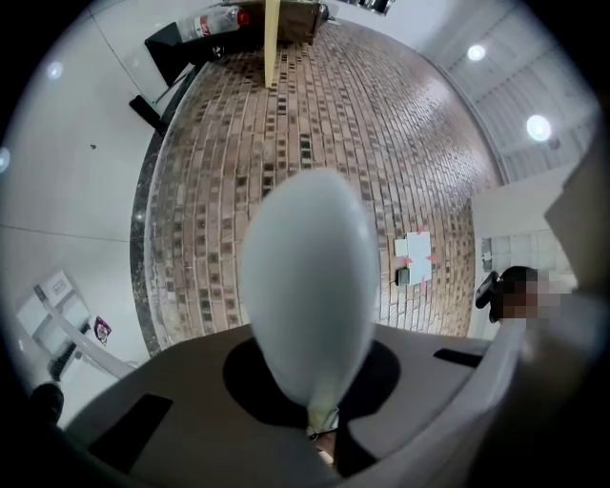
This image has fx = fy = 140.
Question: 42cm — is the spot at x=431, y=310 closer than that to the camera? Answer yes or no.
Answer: no

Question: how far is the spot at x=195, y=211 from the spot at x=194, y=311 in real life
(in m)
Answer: 0.438m

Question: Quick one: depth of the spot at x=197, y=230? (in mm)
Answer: 529mm

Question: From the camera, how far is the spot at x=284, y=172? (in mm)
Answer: 612mm

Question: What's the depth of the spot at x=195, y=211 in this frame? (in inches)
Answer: 21.0in

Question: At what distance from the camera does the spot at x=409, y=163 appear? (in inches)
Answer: 29.6in

